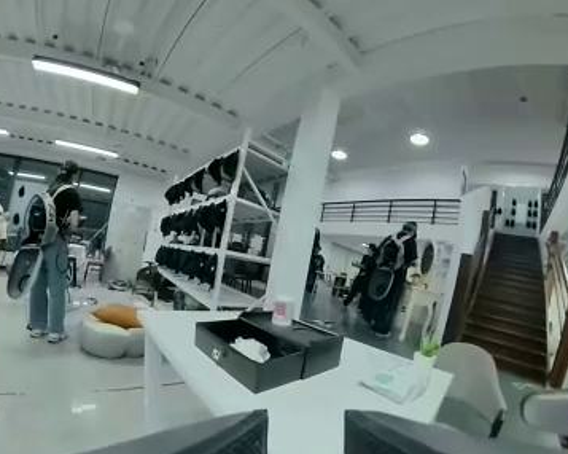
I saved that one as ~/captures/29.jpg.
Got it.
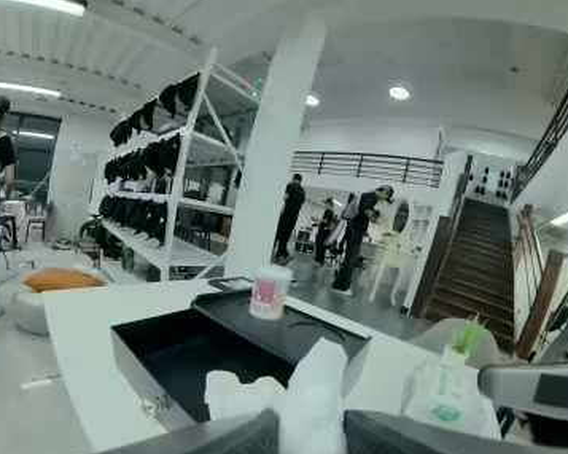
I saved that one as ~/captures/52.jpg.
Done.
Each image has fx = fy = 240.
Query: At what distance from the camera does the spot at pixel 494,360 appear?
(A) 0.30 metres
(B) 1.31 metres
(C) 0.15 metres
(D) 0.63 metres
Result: (D) 0.63 metres
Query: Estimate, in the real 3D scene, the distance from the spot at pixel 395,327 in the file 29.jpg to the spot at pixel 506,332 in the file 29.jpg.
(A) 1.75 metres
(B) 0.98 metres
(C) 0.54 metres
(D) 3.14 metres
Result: (A) 1.75 metres
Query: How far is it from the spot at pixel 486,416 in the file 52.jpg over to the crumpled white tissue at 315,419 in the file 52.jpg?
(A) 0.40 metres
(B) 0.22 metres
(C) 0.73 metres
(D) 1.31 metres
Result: (A) 0.40 metres
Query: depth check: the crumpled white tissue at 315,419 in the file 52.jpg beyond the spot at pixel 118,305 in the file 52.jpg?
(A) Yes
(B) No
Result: (B) No
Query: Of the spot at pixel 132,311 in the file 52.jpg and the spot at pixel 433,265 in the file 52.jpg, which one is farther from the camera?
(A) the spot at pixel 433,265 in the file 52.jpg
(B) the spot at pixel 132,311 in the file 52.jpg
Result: (A) the spot at pixel 433,265 in the file 52.jpg
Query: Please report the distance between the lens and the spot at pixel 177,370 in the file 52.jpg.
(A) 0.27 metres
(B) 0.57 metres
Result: (A) 0.27 metres
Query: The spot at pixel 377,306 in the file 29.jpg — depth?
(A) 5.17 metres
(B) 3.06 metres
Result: (B) 3.06 metres
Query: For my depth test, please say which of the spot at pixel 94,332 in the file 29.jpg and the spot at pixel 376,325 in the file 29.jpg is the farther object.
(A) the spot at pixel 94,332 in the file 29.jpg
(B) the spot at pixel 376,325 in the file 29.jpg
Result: (B) the spot at pixel 376,325 in the file 29.jpg
